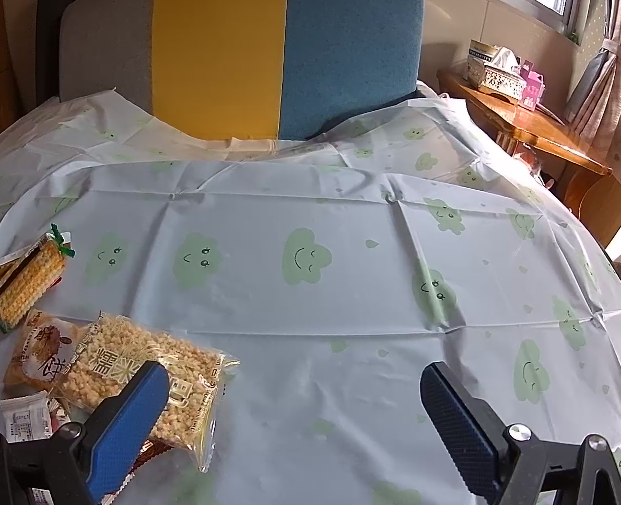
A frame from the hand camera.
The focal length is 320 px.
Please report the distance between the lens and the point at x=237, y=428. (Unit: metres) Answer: 0.181 m
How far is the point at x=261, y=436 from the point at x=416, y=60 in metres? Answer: 0.930 m
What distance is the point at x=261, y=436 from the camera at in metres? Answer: 0.179 m
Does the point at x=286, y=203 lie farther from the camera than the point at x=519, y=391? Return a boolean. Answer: true
